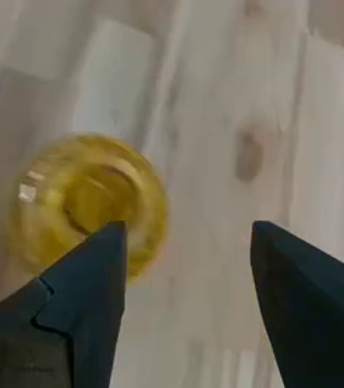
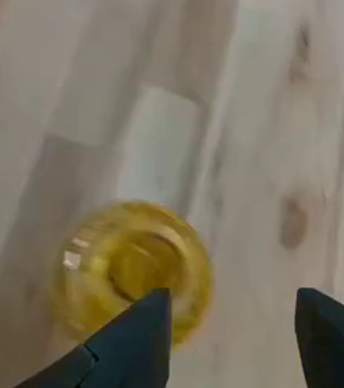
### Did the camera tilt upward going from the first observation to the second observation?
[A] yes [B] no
[A]

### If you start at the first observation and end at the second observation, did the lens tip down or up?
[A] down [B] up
[B]

